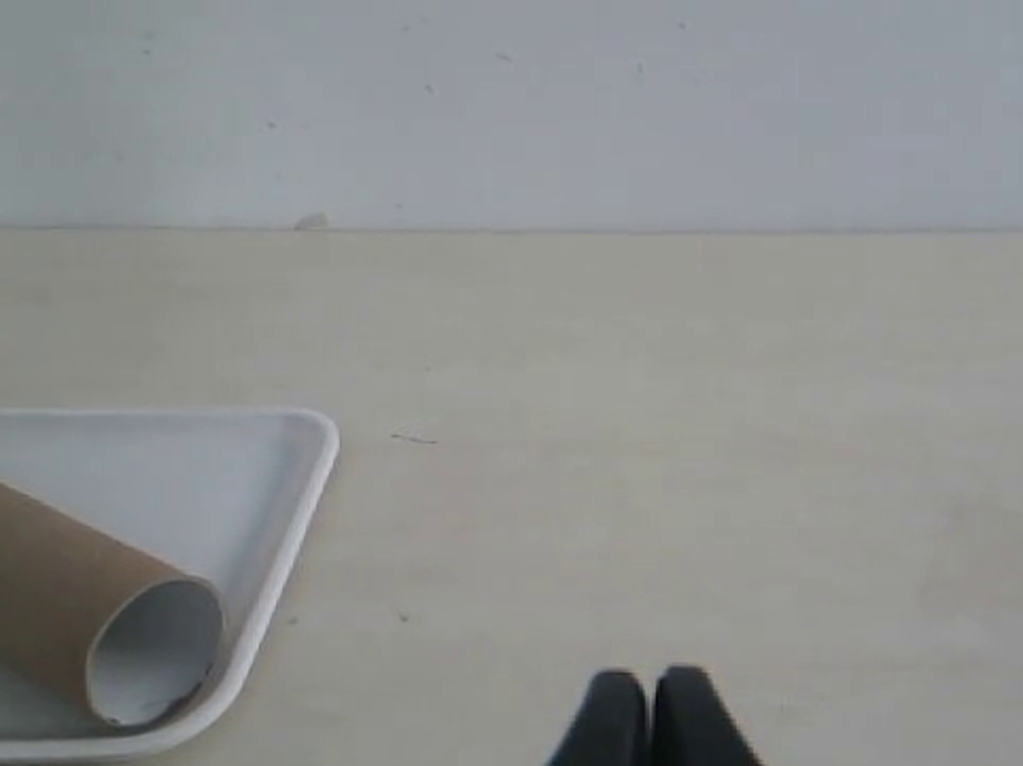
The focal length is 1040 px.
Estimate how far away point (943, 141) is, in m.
0.624
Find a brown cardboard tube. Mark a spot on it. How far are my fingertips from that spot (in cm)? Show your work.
Where the fingertips would meet: at (654, 742), depth ≈ 12.0 cm
Brown cardboard tube: at (94, 620), depth ≈ 31.7 cm
Forward = object depth - fingertip depth = 31.7 - 12.0 = 19.7 cm
Right of the fingertips ≈ -16.9 cm
Down from the fingertips ≈ 1.5 cm
Straight-line distance = sqrt(forward^2 + right^2 + down^2) = sqrt(19.7^2 + (-16.9)^2 + 1.5^2) = 26.0 cm
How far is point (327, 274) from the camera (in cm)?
62.0
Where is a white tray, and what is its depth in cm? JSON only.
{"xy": [211, 489], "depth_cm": 44.2}
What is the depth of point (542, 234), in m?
0.667
